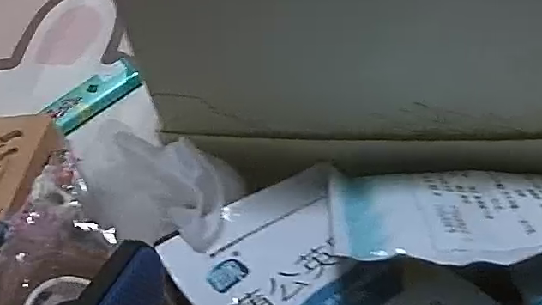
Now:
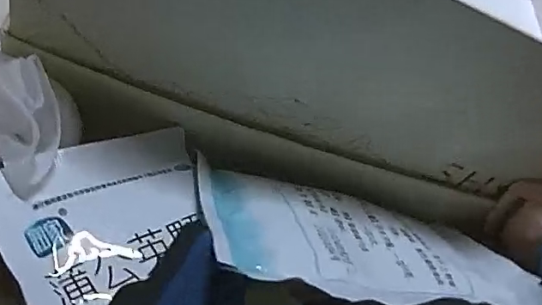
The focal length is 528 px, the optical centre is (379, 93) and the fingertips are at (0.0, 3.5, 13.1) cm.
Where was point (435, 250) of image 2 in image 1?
out of view
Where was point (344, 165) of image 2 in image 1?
[484, 146]
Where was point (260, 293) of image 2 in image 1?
[412, 272]
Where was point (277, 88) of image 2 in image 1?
[400, 99]
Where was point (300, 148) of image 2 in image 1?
[440, 143]
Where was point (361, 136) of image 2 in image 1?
[489, 116]
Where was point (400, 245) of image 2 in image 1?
[525, 204]
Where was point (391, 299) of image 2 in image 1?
[504, 257]
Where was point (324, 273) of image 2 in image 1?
[439, 246]
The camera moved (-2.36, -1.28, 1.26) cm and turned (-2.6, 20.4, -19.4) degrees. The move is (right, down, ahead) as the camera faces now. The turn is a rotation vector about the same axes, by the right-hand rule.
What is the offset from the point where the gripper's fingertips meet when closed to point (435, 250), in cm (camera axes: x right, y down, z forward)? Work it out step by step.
In image 1: out of view, so can't triangulate
Depth ~ 14.2 cm
Right of the camera ~ 1.6 cm
Down from the camera ~ 4.4 cm
From the fingertips = (right, down, depth) - fingertips = (1.6, 4.4, 14.2) - (0.0, 3.5, 13.1) = (1.6, 0.9, 1.1) cm
Between the fingers? maybe
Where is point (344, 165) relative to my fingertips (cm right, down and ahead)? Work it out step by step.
In image 1: (484, 146)
Lens distortion: small
With the camera's turn undone = (484, 146) rotated by (2.6, -20.4, 19.4) degrees = (278, 122)
Parallax in x = 278 - 344 = -66 px
Pixels from centre = 278 - 379 = -101 px
Depth = (focal length * move right - pixels from centre * move ahead) / parallax = (528 * (-2.36) - (-101) * 1.26) / (-66) = (-1246.08 - (-127.26)) / (-66) = -1118.82 / (-66) = 17.0 cm
Right of the camera = (x - centre x) * depth / focal length = (344 - 379) * 17.0 / 528 = -1.1 cm
Down from the camera = (y - centre y) * depth / focal length = (165 - 93) * 17.0 / 528 = 2.3 cm
From the fingertips = (right, down, depth) - fingertips = (-1.1, 2.3, 17.0) - (0.0, 3.5, 13.1) = (-1.1, -1.2, 3.9) cm
Between the fingers? no
